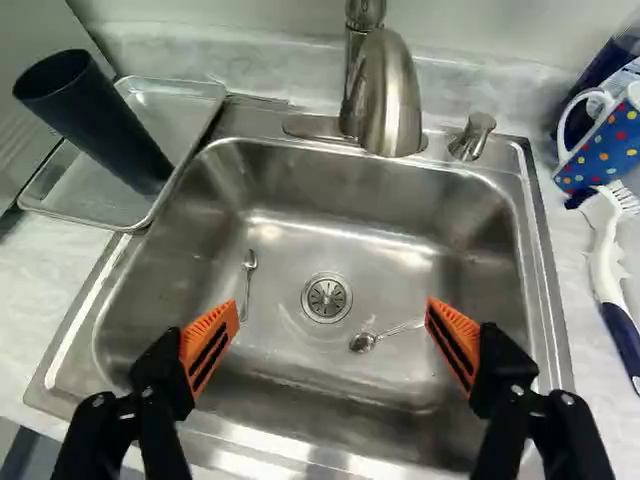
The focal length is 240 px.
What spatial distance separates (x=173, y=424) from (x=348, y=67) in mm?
397

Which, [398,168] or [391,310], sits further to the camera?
[391,310]

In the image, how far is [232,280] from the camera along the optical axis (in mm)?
528

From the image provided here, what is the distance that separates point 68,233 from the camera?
1.165 ft

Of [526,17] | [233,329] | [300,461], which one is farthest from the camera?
[526,17]

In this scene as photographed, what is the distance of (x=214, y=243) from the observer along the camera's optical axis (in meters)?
0.506

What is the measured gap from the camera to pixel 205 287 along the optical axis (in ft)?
1.621

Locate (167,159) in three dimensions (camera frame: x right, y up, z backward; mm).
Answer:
(-263, 147, -387)

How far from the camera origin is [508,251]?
1.184ft

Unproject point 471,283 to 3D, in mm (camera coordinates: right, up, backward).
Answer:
(256, -61, -429)

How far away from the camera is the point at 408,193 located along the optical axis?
46.1 cm

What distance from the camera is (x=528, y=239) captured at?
0.348 m

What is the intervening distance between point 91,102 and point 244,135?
0.711ft

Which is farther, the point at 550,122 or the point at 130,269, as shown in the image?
the point at 550,122

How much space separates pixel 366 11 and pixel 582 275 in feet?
1.438

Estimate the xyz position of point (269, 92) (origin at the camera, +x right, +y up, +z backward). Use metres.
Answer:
(-0.118, 0.310, -0.469)

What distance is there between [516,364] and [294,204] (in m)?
0.499

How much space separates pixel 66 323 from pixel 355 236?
50.3cm

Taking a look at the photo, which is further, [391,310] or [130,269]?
[391,310]

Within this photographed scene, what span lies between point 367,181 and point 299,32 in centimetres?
27.2

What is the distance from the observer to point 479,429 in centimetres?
28.2

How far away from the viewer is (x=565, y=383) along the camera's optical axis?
271mm

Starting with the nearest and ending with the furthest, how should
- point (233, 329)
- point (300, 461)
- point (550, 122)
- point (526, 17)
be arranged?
point (233, 329), point (300, 461), point (526, 17), point (550, 122)
